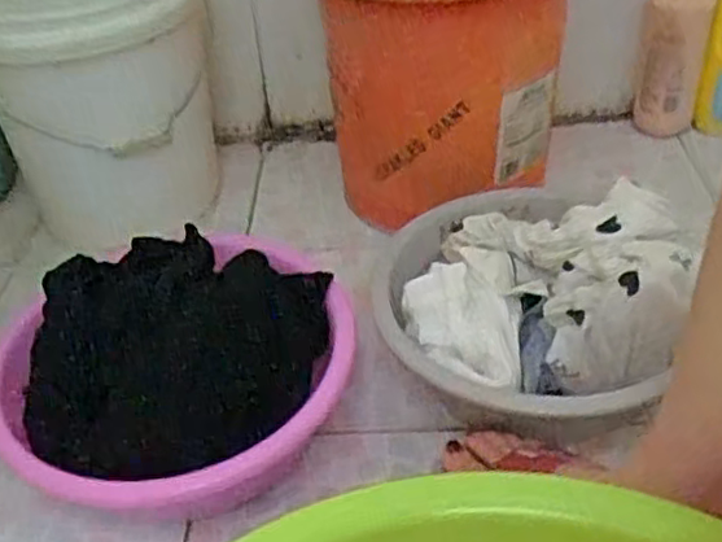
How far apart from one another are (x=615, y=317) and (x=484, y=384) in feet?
0.401

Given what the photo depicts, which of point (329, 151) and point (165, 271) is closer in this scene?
point (165, 271)

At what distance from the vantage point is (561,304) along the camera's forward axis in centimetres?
73.6

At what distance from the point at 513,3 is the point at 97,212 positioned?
0.551m

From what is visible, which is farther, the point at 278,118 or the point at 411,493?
the point at 278,118

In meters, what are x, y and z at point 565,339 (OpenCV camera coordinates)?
(0.180, 0.060, 0.727)

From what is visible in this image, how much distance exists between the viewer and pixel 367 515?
0.484 m

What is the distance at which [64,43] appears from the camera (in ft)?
2.616

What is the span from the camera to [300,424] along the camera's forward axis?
2.177ft

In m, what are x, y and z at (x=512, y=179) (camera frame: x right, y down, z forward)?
(0.185, -0.112, 1.007)

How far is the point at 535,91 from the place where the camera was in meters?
0.924

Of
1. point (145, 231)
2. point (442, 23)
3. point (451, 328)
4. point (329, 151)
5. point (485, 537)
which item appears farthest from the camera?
point (329, 151)

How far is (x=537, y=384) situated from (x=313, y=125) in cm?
61.0

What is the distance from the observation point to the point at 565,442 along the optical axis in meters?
0.761

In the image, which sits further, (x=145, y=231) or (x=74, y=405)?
(x=145, y=231)

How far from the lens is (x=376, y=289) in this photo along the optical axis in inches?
33.80

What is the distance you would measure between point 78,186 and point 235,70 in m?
0.259

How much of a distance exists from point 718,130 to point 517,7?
44.8 centimetres

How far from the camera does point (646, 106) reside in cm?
117.0

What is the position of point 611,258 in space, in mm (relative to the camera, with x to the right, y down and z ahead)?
(213, -10, 706)

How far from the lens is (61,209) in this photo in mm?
995

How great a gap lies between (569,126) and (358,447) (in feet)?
2.110

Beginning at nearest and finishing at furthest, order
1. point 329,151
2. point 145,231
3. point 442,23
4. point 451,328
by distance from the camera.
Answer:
point 451,328, point 442,23, point 145,231, point 329,151
